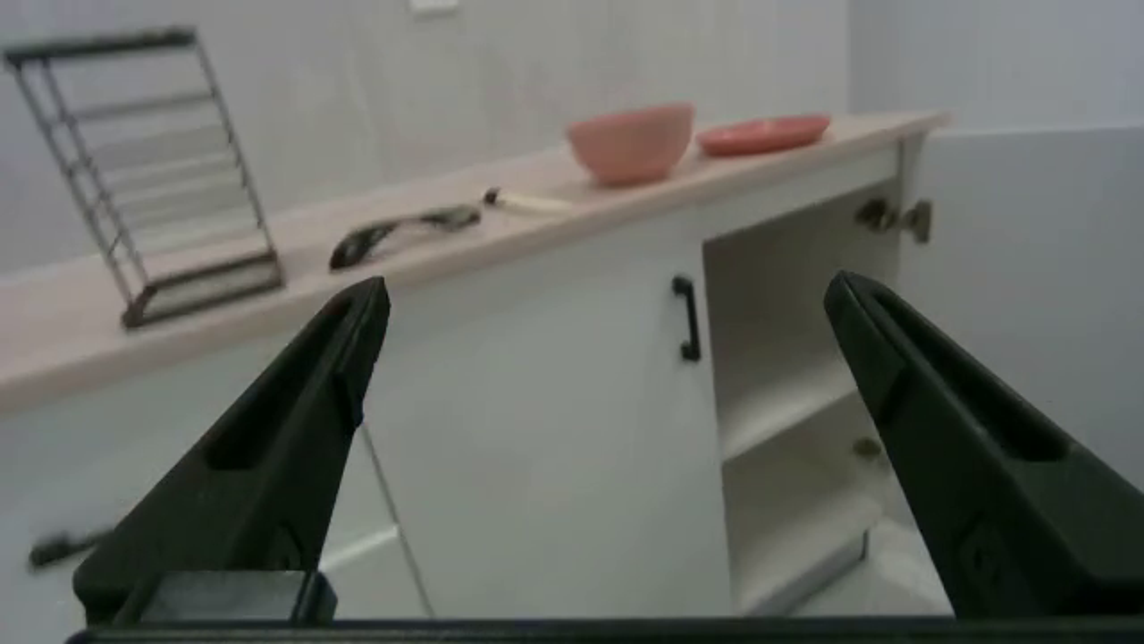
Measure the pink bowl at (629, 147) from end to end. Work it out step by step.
Actual size ~ 12.6 cm
Endpoints: (576, 157), (689, 137)
Size in the image = sqrt((689 - 576)**2 + (157 - 137)**2) = 115 px
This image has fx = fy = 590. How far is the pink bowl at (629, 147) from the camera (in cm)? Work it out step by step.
Depth = focal length * actual size / size in the image = 590 * 12.6 / 115 = 64.6 cm
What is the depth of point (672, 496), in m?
0.736
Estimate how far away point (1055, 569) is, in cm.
7.0
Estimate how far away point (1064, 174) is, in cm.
67.7
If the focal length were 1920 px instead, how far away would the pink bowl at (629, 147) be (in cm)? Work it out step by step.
Depth = focal length * actual size / size in the image = 1920 * 12.6 / 115 = 210.4 cm
